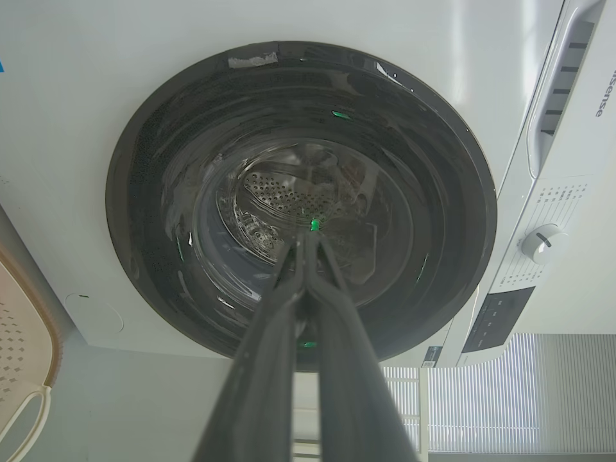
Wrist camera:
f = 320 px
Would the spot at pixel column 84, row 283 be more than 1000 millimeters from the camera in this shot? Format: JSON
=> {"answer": false}
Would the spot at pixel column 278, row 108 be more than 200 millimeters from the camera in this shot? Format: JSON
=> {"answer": true}
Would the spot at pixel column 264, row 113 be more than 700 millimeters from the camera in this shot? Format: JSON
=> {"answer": false}
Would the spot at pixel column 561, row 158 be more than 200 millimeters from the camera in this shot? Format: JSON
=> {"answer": true}
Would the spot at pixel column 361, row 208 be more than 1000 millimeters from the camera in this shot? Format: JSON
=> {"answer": false}
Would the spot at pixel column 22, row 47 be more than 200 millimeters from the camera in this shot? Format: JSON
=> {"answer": true}
